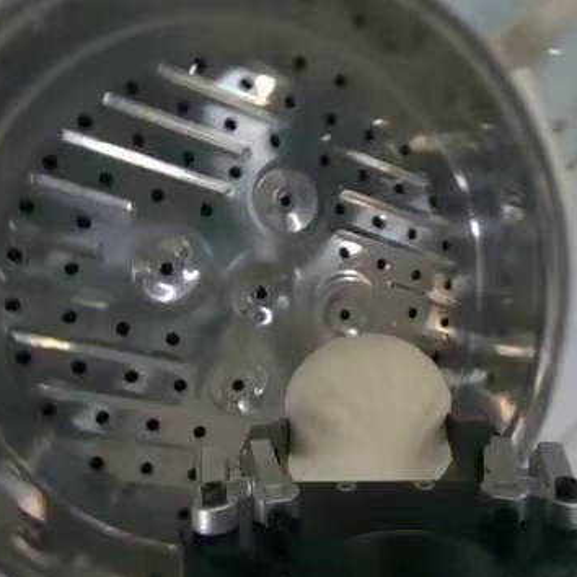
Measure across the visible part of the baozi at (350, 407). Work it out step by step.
Actual size ≈ 7.0 cm
Opposite edges: (285, 409), (450, 406)
Size in pixels = sqrt((450 - 285)^2 + (409 - 406)^2) = 165 px
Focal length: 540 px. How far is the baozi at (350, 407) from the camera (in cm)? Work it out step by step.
Depth = focal length * actual size / size in pixels = 540 * 7.0 / 165 = 22.9 cm
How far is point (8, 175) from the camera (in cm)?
23.7
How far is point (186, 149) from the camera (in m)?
0.272
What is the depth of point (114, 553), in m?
0.253
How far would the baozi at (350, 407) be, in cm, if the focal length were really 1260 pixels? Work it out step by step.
Depth = focal length * actual size / size in pixels = 1260 * 7.0 / 165 = 53.5 cm
